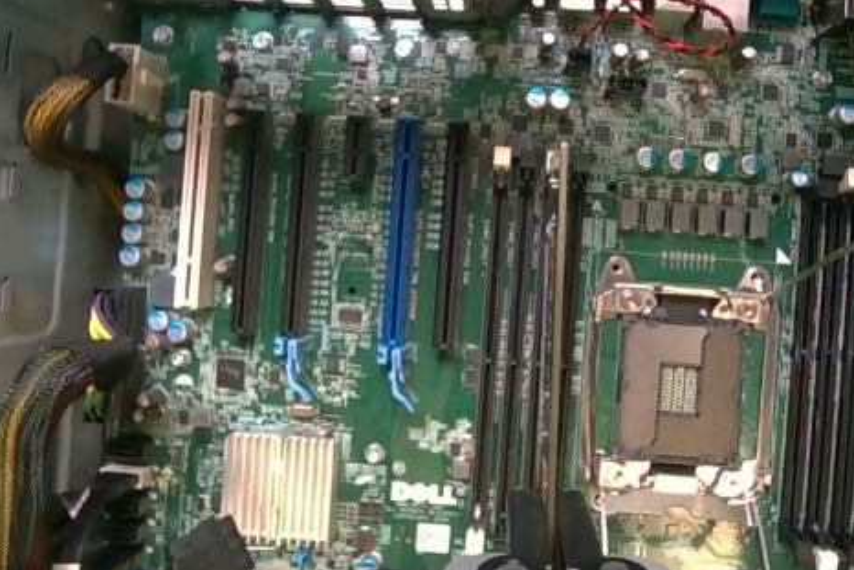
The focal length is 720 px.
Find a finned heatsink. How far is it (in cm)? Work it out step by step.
Pixel: (279, 486)
Opposite edges: (223, 483), (337, 491)
Apparent size = √((337 - 223)² + (491 - 483)²) = 114 px
True size ≈ 4.5 cm
Depth = focal length × true size / apparent size = 720 × 4.5 / 114 = 28.4 cm
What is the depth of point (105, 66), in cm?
24.0
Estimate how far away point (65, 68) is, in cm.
26.4
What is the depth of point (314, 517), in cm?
28.8
